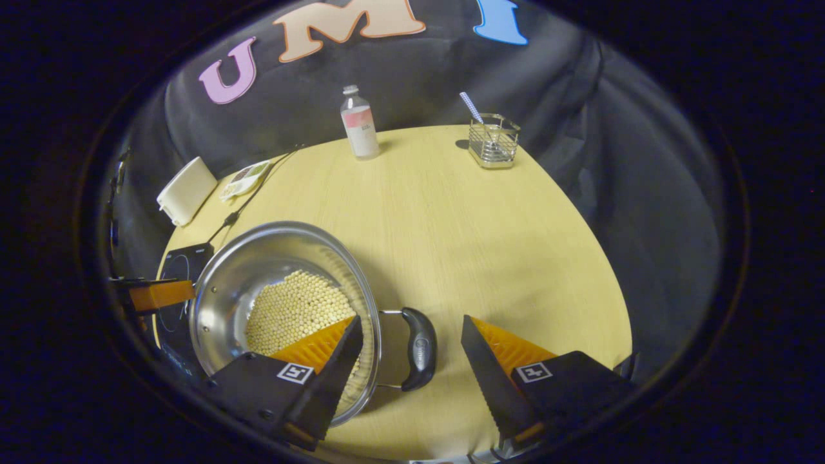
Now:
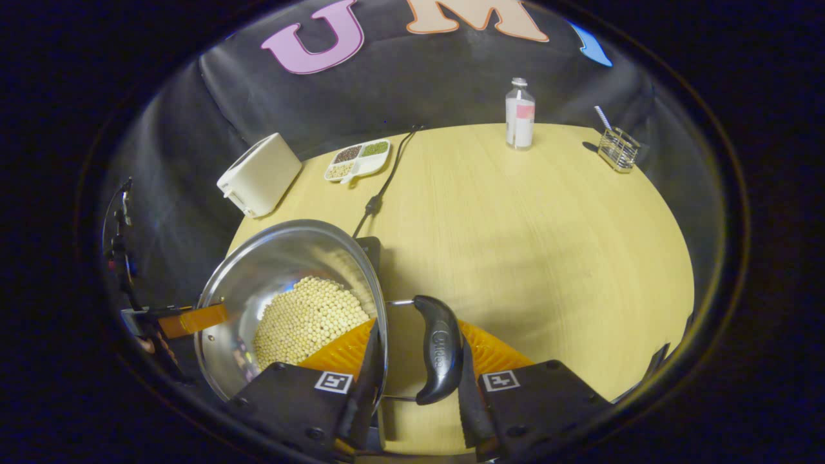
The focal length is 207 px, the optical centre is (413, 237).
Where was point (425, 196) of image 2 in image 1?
[259, 212]
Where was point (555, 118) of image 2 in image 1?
[446, 118]
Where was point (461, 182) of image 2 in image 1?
[287, 197]
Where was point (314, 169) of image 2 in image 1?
[221, 186]
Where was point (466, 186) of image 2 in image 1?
[287, 201]
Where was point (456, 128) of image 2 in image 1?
[328, 143]
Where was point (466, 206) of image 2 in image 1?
[276, 219]
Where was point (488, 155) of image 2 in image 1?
[327, 169]
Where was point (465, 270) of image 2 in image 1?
hidden
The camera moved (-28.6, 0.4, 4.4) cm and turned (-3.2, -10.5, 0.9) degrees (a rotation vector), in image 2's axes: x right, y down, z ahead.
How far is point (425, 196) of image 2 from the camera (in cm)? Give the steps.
Match in image 1: (259, 212)
Lens distortion: too large to triangulate
Estimated depth ~ 36.3 cm
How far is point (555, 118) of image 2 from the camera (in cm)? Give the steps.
Match in image 1: (446, 118)
Lens distortion: too large to triangulate
Estimated depth ~ 44.8 cm
